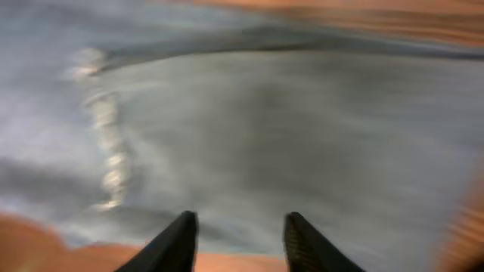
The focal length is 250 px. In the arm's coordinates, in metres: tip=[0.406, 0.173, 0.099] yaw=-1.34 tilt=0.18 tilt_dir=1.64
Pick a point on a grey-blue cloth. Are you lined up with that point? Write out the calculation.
Grey-blue cloth: pixel (265, 128)
Going straight down, the gripper lands at: (264, 128)
Offset right in the picture ~ 0.001 m
Offset up in the picture ~ 0.000 m
Picture right, in the arm's axes = (cos(yaw), sin(yaw)) = (cos(-1.34), sin(-1.34)) = (0.229, -0.973)
Picture up, in the arm's axes = (-sin(yaw), cos(yaw)) = (0.973, 0.229)
Move = offset right * picture right + offset up * picture up = 0.001 * (0.229, -0.973) + 0.000 * (0.973, 0.229) = (0.000, -0.001) m
Goal = tip + move = (0.406, 0.173) + (0.000, -0.001) = (0.406, 0.172) m
Distance to move = sqrt(0.000**2 + (-0.001)**2) = 0.001 m
Lined up (within 0.02 m)? 0.001 < 0.02, so yes
